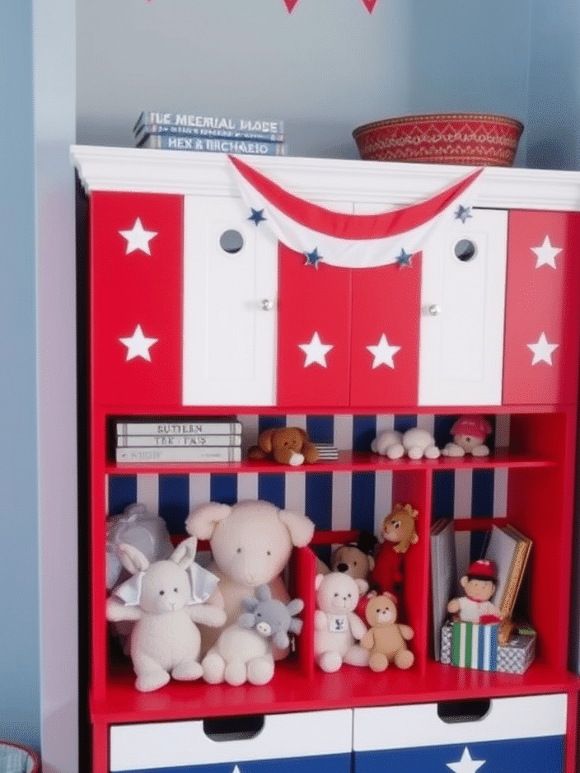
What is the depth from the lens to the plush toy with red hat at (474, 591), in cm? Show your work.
Edge pixels: (476, 560), (476, 622)
Actual size across the view ≈ 16.0 cm
Size in the image = 622 - 560 = 62 px
Focal length ≈ 1110 px
Distance from the camera = focal length · actual size / size in the image = 1110 · 16.0 / 62 = 286.5 cm
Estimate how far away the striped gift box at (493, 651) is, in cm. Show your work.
Edge pixels: (440, 645), (535, 650)
Actual size across the view ≈ 24.0 cm
Size in the image = √((535 - 440)² + (650 - 645)²) = 95 px
Distance from the camera = focal length · actual size / size in the image = 1110 · 24.0 / 95 = 280.4 cm
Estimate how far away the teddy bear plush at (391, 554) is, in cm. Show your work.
Edge pixels: (406, 503), (386, 592)
Actual size across the view ≈ 23.0 cm
Size in the image = √((406 - 386)² + (592 - 503)²) = 91 px
Distance from the camera = focal length · actual size / size in the image = 1110 · 23.0 / 91 = 280.5 cm
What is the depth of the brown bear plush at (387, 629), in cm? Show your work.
Edge pixels: (382, 593), (385, 669)
Actual size across the view ≈ 19.2 cm
Size in the image = √((385 - 382)² + (669 - 593)²) = 76 px
Distance from the camera = focal length · actual size / size in the image = 1110 · 19.2 / 76 = 280.4 cm
